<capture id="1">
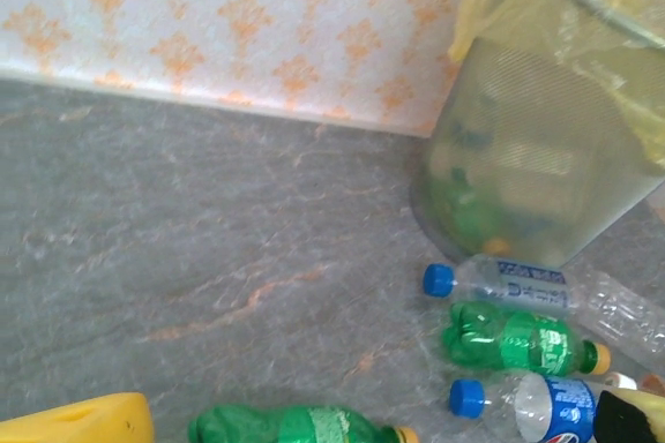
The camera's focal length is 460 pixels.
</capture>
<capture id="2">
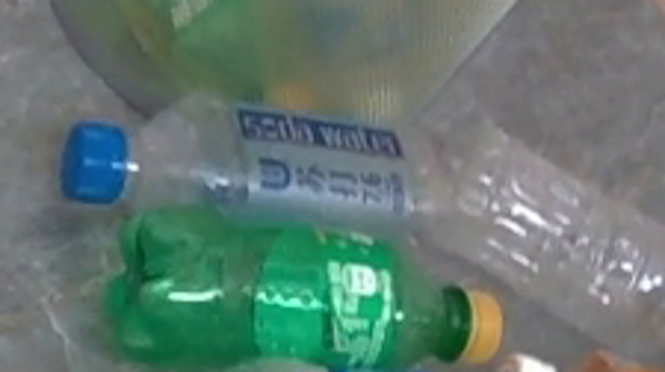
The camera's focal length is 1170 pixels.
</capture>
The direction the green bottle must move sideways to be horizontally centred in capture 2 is right.
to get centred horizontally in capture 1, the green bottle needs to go left.
